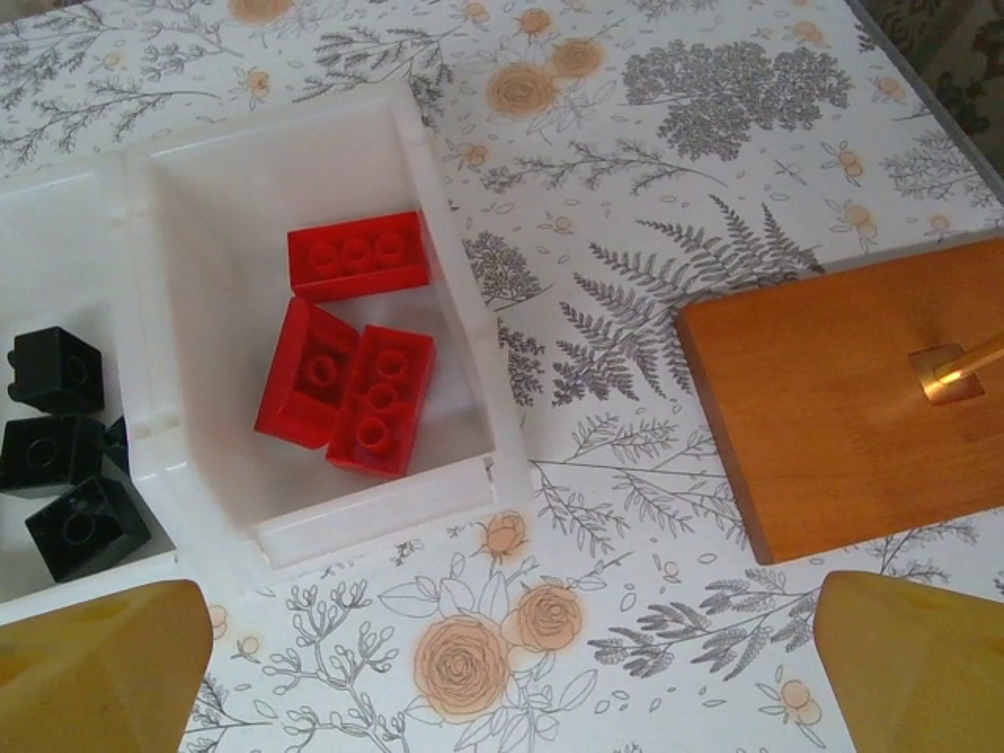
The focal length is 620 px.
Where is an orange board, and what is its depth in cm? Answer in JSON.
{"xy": [847, 392], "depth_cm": 27.1}
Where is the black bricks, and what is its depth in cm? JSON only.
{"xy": [55, 447], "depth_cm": 26.0}
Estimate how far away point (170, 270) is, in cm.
23.3
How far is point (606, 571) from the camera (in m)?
0.264
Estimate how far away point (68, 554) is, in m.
0.246
